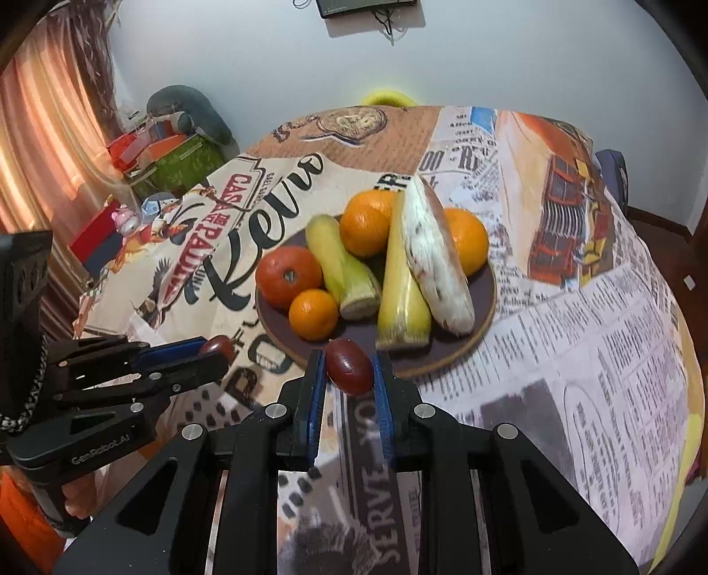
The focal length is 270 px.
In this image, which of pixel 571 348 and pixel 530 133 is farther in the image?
pixel 530 133

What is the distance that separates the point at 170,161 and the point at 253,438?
1.518 metres

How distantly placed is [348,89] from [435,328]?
1251 millimetres

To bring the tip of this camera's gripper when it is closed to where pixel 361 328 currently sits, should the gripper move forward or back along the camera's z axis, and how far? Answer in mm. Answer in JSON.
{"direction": "forward", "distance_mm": 66}

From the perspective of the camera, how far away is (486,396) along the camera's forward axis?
0.149m

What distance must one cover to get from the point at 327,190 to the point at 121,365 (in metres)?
0.313

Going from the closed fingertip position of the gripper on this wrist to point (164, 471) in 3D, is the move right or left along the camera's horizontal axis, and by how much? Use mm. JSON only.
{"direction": "left", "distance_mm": 49}

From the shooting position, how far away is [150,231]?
0.317m

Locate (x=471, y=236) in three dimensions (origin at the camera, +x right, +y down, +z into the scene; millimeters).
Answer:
(94, -42, 187)

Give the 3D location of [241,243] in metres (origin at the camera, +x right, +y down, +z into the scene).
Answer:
(-0.121, -0.058, 0.298)

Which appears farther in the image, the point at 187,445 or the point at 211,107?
the point at 211,107

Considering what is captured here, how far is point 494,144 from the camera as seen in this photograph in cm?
31.7

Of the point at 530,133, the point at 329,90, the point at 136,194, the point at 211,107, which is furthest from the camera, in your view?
the point at 136,194

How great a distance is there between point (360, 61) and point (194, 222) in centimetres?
108.1

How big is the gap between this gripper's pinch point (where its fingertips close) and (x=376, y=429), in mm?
54

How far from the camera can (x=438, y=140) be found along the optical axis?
371 mm

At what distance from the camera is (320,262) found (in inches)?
8.21

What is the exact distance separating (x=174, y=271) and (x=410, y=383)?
0.313 m

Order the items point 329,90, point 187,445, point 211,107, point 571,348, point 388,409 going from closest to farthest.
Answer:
point 187,445
point 388,409
point 571,348
point 329,90
point 211,107

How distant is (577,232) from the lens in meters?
0.211

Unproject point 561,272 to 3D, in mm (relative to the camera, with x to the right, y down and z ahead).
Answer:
(194, -19, 189)

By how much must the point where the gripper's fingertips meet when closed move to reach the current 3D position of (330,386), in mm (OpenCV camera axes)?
(-11, 26, 48)

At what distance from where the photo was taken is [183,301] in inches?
10.01

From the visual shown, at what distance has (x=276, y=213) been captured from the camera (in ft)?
1.055

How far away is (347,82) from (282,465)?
1.341 m

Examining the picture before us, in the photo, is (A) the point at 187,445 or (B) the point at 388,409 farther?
(B) the point at 388,409

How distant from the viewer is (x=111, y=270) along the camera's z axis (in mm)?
315
